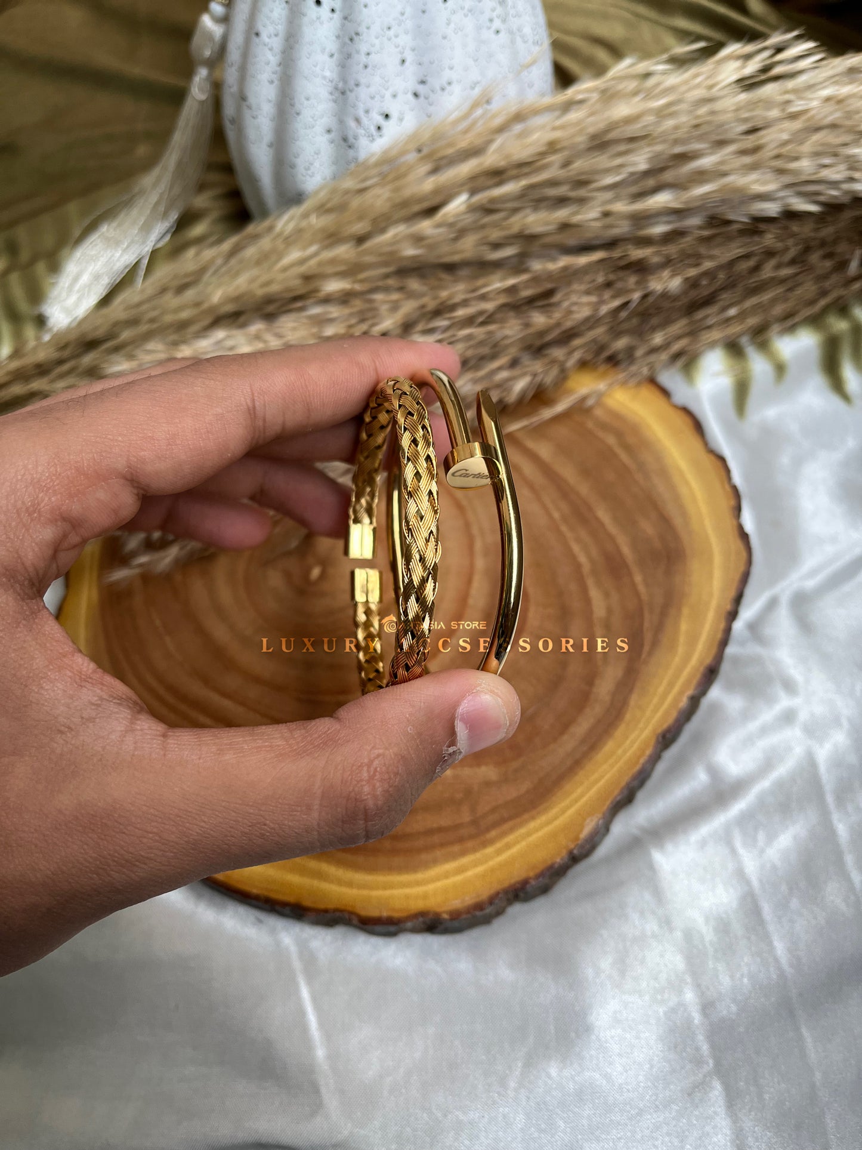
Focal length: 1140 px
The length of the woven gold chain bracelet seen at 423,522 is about 6 centimeters.
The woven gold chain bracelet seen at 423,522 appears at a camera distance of 22 centimeters.
